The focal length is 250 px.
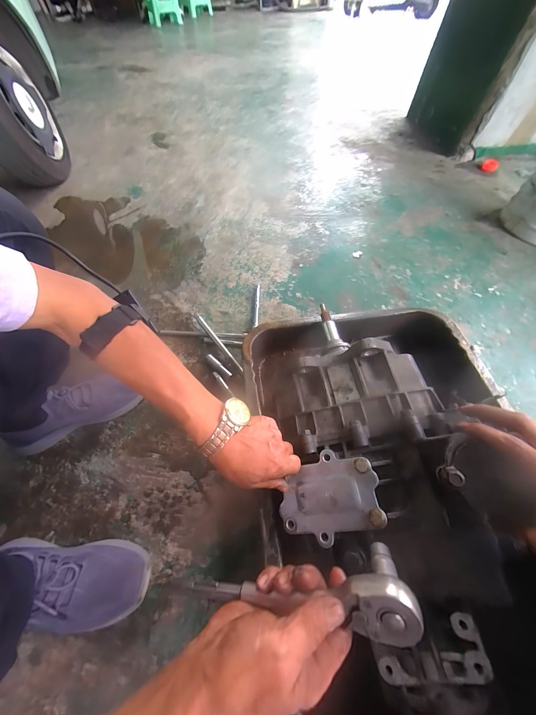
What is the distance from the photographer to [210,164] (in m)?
1.054

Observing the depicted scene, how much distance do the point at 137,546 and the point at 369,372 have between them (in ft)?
1.572

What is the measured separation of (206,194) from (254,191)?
0.647 feet

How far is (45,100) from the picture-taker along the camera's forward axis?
3.113ft

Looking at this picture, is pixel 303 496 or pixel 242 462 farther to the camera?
pixel 303 496

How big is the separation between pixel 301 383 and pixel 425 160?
4.008ft

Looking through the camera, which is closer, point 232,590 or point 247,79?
point 232,590

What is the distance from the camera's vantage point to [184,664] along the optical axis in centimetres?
19.7

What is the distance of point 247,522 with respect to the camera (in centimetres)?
44.5

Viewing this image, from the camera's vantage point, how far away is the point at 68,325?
240 mm

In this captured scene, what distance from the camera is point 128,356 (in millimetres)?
270

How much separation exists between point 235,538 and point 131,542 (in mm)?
181

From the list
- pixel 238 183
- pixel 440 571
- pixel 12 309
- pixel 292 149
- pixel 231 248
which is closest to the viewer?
pixel 12 309

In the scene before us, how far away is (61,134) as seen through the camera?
3.405 feet

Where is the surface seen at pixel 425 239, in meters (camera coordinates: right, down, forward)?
(0.491, -0.378, 0.778)

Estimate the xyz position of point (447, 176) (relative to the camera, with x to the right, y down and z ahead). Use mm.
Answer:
(697, -713, 955)

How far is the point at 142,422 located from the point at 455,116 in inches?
67.89

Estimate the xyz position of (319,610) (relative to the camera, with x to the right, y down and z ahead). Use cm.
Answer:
(3.9, 19.5, 20.4)

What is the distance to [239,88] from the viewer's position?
5.389 feet

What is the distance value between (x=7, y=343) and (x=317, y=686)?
464mm

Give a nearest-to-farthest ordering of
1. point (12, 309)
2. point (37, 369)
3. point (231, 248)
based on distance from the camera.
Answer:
1. point (12, 309)
2. point (37, 369)
3. point (231, 248)

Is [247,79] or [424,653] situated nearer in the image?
[424,653]

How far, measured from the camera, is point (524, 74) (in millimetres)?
805
